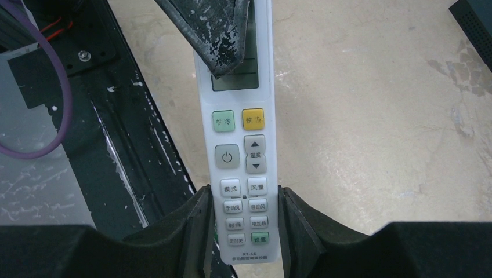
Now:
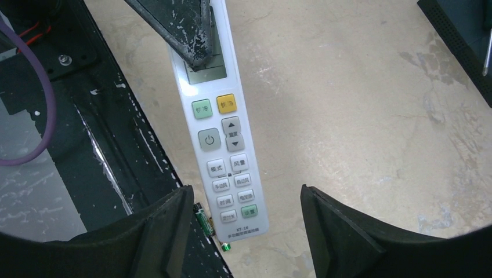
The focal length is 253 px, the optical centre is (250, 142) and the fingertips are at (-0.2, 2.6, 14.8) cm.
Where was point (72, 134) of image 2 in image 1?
[87, 131]
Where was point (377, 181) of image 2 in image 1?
[397, 195]
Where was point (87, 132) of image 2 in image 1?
[102, 129]
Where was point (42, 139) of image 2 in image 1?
[58, 134]
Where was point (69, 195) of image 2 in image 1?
[82, 192]
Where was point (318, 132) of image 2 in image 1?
[337, 141]
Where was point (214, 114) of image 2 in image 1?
[237, 130]
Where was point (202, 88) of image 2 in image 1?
[227, 97]
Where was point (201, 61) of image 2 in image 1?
[225, 68]
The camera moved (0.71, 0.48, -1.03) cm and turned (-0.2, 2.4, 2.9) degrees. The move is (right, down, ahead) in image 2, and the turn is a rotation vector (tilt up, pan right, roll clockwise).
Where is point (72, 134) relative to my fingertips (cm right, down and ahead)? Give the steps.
In image 1: (87, 131)
Lens distortion: small
Without the rotation = (87, 131) rotated by (0.2, -2.4, -2.9) degrees = (71, 139)
Shift in y = 139 - 134 = 5 px, too small to triangulate
Estimated depth ≈ 29.3 cm
Right of the camera ≈ -21.0 cm
Down from the camera ≈ -0.9 cm
Offset = (right, down, depth) - fingertips = (-21.0, -0.9, 29.3) - (-0.2, 2.6, 14.8) = (-20.8, -3.5, 14.5) cm
Would closing now pinch that exact spot? no
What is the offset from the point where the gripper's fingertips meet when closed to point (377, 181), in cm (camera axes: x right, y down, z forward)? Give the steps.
In image 1: (397, 195)
Lens distortion: small
Without the rotation = (397, 195) rotated by (0.2, -2.4, -2.9) degrees = (385, 186)
Shift in x = 385 - 377 = 8 px, too small to triangulate
Estimated depth ≈ 33.7 cm
Right of the camera = (x - centre x) * depth / focal length = (377 - 250) * 33.7 / 253 = 16.9 cm
Down from the camera = (y - centre y) * depth / focal length = (181 - 142) * 33.7 / 253 = 5.2 cm
Offset = (right, down, depth) - fingertips = (16.9, 5.2, 33.7) - (-0.2, 2.6, 14.8) = (17.1, 2.6, 18.9) cm
Would closing now pinch that exact spot? no
